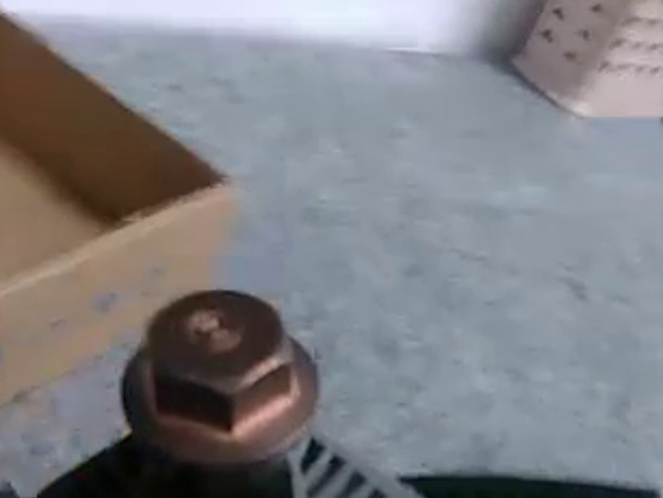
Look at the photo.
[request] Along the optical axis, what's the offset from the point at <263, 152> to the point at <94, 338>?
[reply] -10.5 cm.
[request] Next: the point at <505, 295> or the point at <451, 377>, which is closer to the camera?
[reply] The point at <451, 377>.
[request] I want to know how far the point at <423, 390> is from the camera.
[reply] 33.0 cm.
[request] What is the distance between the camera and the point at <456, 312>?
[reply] 37.2 cm.
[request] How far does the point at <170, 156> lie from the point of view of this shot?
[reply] 33.8 cm.
